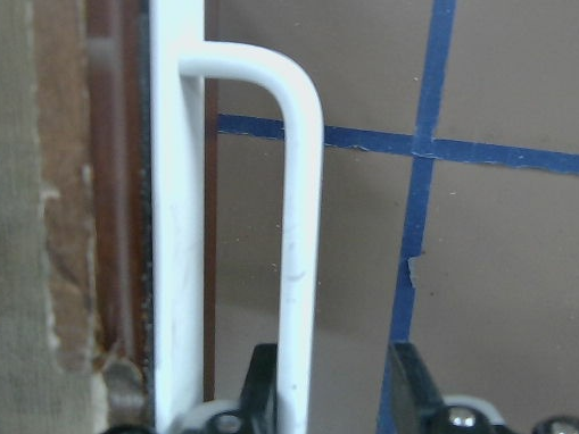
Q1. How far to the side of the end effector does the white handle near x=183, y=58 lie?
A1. Roughly 1.5 in left.

